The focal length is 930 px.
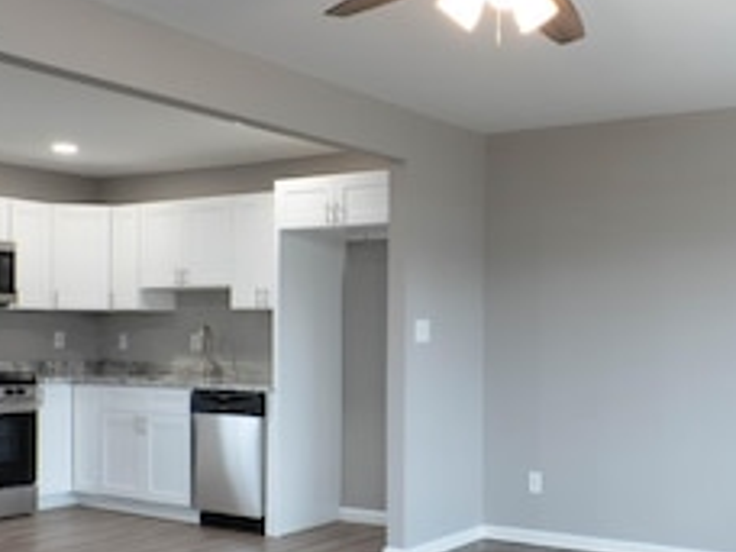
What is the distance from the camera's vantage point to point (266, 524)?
5913mm

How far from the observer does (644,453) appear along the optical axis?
498 centimetres

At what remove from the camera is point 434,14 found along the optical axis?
361 cm

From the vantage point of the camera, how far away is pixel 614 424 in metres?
5.09

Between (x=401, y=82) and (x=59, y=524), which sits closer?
(x=401, y=82)

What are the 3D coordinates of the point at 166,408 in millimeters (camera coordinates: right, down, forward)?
(-1295, 905, 6623)

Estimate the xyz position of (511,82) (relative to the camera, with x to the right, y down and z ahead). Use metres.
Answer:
(0.72, -0.93, 4.52)

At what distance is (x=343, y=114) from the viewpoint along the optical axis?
4.75 meters

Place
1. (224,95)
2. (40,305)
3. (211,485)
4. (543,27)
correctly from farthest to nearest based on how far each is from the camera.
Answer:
1. (40,305)
2. (211,485)
3. (224,95)
4. (543,27)

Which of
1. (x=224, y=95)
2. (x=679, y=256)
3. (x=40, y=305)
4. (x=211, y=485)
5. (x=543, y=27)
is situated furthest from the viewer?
(x=40, y=305)

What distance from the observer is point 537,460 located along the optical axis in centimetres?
542

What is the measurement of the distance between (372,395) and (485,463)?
99 centimetres

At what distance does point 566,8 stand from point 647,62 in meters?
1.52

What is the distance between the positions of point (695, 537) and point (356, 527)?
2256 millimetres

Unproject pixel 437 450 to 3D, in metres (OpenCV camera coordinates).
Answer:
(0.42, 1.00, 5.33)

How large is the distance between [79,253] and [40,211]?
1.27 ft

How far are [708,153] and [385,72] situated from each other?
1785mm

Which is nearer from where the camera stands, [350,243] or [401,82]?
[401,82]

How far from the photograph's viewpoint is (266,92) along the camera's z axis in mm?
4357

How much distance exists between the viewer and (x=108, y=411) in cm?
700

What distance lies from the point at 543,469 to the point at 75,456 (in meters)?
3.56

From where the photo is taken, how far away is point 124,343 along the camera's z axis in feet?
25.9
